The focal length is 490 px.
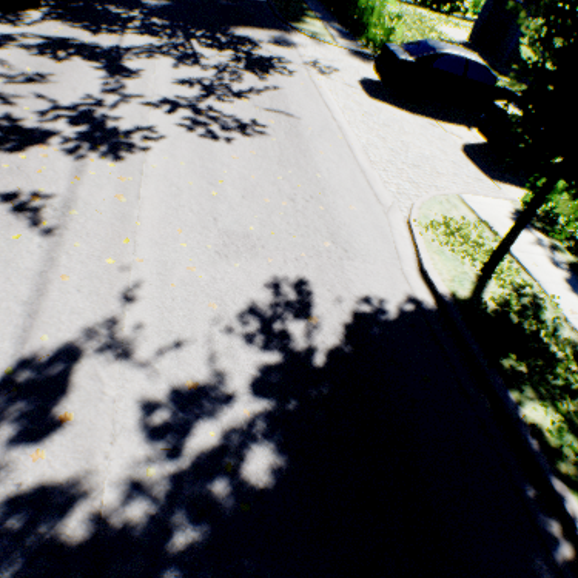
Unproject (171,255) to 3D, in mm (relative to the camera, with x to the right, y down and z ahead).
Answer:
(-1554, -461, 6369)

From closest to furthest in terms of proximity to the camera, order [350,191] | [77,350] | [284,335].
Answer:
[77,350] → [284,335] → [350,191]

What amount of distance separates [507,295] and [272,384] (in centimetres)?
449

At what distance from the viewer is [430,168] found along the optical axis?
11200mm

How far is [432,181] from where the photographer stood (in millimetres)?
10677

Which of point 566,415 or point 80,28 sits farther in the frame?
point 80,28

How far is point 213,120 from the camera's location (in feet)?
32.5

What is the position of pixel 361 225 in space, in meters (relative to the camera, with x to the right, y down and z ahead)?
(1.20, -1.09, 8.40)

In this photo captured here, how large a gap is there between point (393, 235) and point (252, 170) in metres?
2.74

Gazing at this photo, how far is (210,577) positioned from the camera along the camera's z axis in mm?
3748

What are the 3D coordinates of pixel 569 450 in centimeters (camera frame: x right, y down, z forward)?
(307, 176, 577)

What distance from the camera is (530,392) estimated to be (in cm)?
633

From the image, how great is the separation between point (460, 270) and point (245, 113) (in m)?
5.78

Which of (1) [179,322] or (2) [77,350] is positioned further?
(1) [179,322]

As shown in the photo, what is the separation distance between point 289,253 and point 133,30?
384 inches

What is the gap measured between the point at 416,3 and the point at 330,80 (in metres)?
26.5

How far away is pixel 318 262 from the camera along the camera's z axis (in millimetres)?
7254

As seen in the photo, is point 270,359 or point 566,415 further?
point 566,415

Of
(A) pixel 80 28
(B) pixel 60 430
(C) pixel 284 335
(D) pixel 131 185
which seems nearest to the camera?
(B) pixel 60 430

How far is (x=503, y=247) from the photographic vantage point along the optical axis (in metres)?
7.81

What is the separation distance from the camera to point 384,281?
7410 mm

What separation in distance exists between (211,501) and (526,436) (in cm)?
361

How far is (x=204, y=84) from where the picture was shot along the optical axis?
37.3 feet
